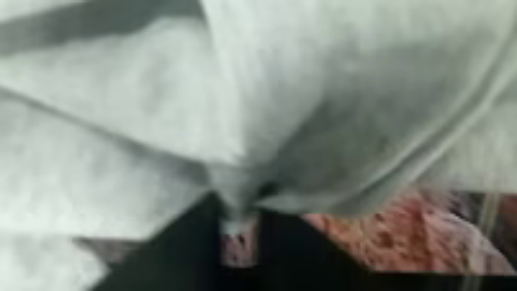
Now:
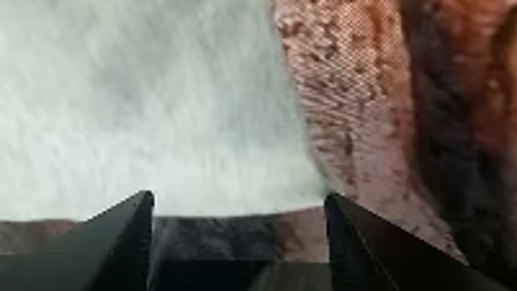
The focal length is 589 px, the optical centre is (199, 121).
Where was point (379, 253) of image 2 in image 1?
on the gripper
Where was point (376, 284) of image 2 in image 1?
on the gripper
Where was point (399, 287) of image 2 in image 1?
on the gripper
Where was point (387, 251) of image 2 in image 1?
on the gripper
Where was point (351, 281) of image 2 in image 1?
on the gripper
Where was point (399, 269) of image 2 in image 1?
on the gripper
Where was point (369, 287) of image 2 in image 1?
on the gripper
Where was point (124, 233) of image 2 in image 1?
on the gripper
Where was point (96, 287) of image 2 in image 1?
on the gripper
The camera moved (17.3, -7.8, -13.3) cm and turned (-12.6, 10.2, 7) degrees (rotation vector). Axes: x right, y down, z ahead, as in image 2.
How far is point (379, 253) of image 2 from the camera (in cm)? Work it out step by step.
Match in image 1: it moves with the camera, so can't triangulate
Estimated depth ~ 12.7 cm
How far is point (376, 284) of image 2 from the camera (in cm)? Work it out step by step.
Match in image 1: it moves with the camera, so can't triangulate
Estimated depth ~ 13.0 cm
